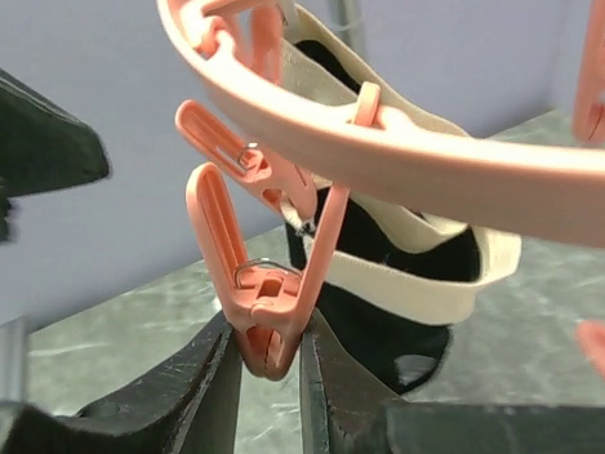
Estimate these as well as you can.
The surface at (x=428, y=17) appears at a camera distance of 0.536 m.
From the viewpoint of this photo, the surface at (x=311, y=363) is 0.101 m away.
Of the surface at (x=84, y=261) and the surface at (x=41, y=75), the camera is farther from the surface at (x=84, y=261).
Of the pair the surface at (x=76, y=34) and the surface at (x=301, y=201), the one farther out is the surface at (x=76, y=34).
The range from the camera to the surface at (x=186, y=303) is 0.566 m.
